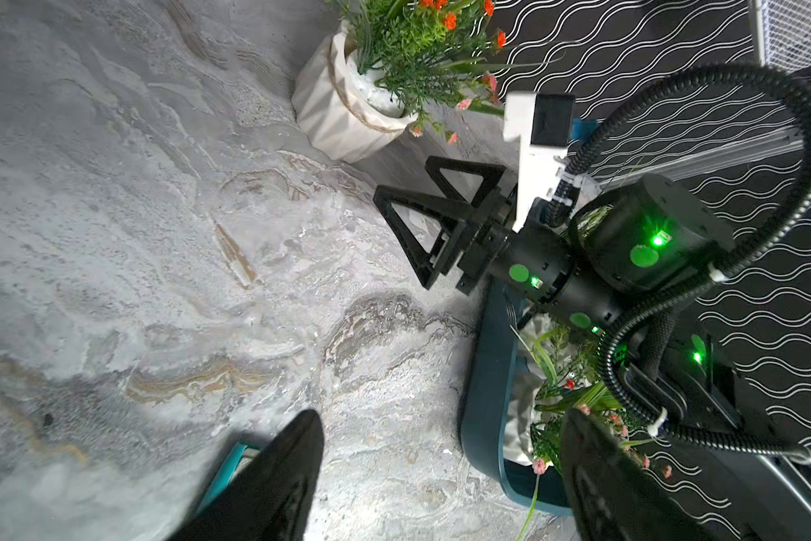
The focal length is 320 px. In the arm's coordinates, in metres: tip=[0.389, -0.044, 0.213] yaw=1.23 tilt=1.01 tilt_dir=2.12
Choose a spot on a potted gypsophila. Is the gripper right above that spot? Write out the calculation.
Potted gypsophila: at (401, 57)
Going straight down, the gripper lands at: (251, 376)
Gap right in the image ≈ 0.037 m
Gap up in the image ≈ 0.204 m
Image right, in the arm's axes = (cos(yaw), sin(yaw)) = (cos(1.23), sin(1.23)) = (0.334, 0.942)
Image up, in the arm's axes = (-sin(yaw), cos(yaw)) = (-0.942, 0.334)
Move = gap right × image right + gap up × image up = 0.037 × (0.334, 0.942) + 0.204 × (-0.942, 0.334) = (-0.180, 0.103) m
Goal = tip + move = (0.389, -0.044) + (-0.180, 0.103) = (0.209, 0.059) m
Distance to move = √((-0.180)² + 0.103²) = 0.207 m
Lined up (within 0.02 m)? 0.207 ≥ 0.02, so no
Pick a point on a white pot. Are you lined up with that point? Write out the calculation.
White pot: at (344, 126)
Going straight down, the gripper lands at: (251, 376)
Gap right in the image ≈ 0.030 m
Gap up in the image ≈ 0.181 m
Image right, in the arm's axes = (cos(yaw), sin(yaw)) = (cos(1.23), sin(1.23)) = (0.334, 0.942)
Image up, in the arm's axes = (-sin(yaw), cos(yaw)) = (-0.942, 0.334)
Move = gap right × image right + gap up × image up = 0.030 × (0.334, 0.942) + 0.181 × (-0.942, 0.334) = (-0.160, 0.089) m
Goal = tip + move = (0.389, -0.044) + (-0.160, 0.089) = (0.229, 0.045) m
Distance to move = √((-0.160)² + 0.089²) = 0.183 m
Lined up (within 0.02 m)? 0.183 ≥ 0.02, so no
